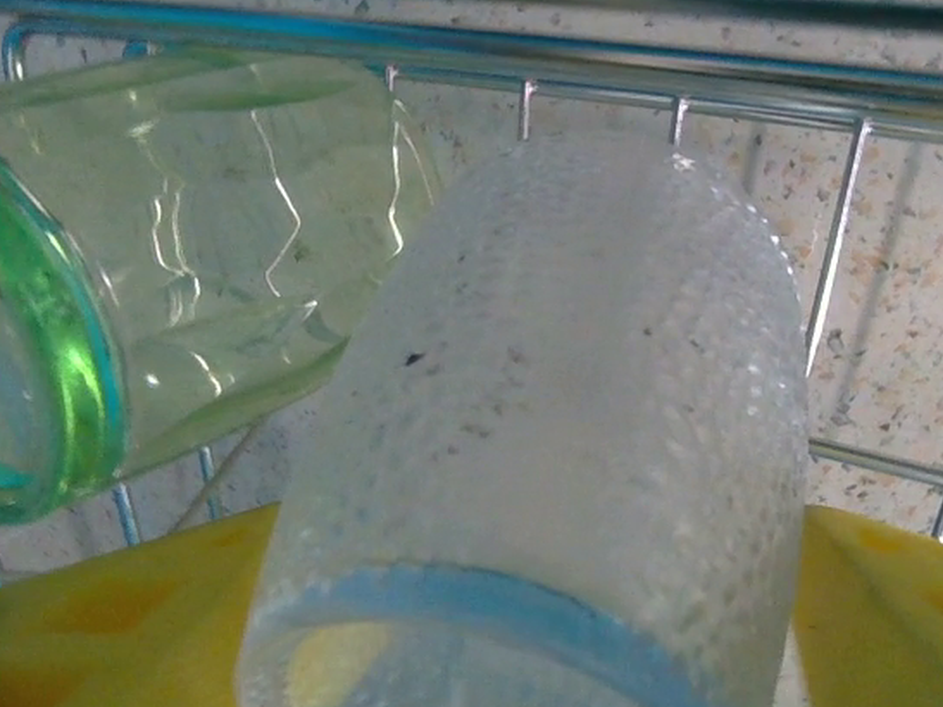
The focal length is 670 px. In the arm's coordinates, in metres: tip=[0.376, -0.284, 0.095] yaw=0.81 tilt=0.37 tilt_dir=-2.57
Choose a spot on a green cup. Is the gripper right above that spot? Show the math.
Green cup: at (197, 247)
Where the gripper would land: (548, 543)
Gap right in the image: about -0.047 m
Gap up in the image: about 0.039 m
Image right, in the arm's axes = (cos(yaw), sin(yaw)) = (cos(0.81), sin(0.81)) = (0.689, 0.724)
Image up, in the arm's axes = (-sin(yaw), cos(yaw)) = (-0.724, 0.689)
Move = gap right * image right + gap up * image up = -0.047 * (0.689, 0.724) + 0.039 * (-0.724, 0.689) = (-0.061, -0.007) m
Goal = tip + move = (0.376, -0.284) + (-0.061, -0.007) = (0.315, -0.291) m
Distance to move = sqrt((-0.061)^2 + (-0.007)^2) = 0.061 m
Lined up (within 0.02 m)? 0.061 >= 0.02, so no
